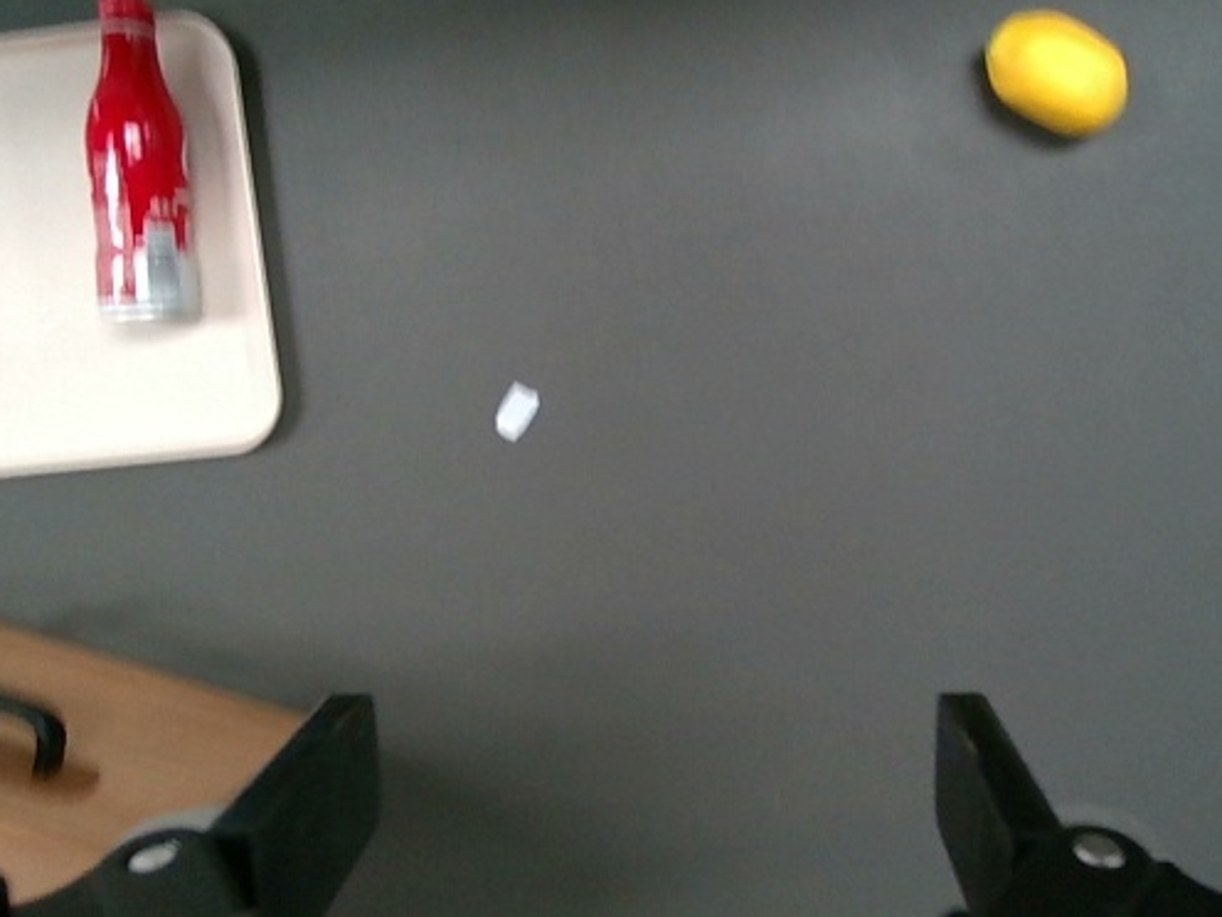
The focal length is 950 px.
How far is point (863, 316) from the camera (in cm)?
58.0
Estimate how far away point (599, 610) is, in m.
0.60
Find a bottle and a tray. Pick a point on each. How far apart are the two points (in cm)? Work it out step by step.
Bottle: at (134, 119), depth ≈ 56.1 cm
Tray: at (23, 385), depth ≈ 60.5 cm
Offset in the image plane ≈ 18.7 cm
Depth offset = 60.5 - 56.1 = 4.4 cm
Straight-line distance = √(offset in the image plane² + depth offset²) = √(18.7² + 4.4²) = 19.2 cm
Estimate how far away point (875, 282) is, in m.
0.58
